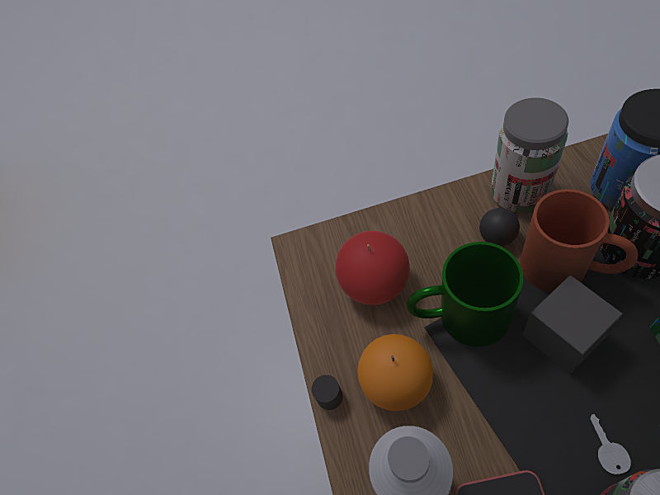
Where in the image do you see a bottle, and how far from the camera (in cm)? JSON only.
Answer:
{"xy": [410, 464], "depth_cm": 39.0}

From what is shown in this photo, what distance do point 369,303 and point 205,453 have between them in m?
0.84

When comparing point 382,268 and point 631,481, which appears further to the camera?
point 382,268

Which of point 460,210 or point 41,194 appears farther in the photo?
point 41,194

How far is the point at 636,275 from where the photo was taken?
576 mm

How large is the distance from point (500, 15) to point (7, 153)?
5.797 feet

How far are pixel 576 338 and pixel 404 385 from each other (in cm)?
16.5

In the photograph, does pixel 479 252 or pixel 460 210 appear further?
pixel 460 210

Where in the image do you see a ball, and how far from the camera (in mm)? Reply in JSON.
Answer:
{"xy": [499, 226], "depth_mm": 599}

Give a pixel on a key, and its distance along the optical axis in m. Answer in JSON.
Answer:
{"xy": [610, 452], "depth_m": 0.500}

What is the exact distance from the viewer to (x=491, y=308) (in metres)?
0.50

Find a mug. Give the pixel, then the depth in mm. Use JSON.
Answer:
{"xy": [474, 286], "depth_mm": 605}

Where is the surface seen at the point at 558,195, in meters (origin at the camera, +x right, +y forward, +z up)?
(0.232, 0.550, 0.052)

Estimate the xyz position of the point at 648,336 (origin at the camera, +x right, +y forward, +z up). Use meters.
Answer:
(0.324, 0.551, -0.090)

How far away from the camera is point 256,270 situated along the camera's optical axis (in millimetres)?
1481

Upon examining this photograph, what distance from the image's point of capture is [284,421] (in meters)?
1.26

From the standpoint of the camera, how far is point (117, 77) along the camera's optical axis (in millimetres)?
2011

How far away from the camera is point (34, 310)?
1527 mm

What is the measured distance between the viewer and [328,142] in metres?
1.68

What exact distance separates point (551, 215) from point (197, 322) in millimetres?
1054

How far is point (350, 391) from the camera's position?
22.50 inches
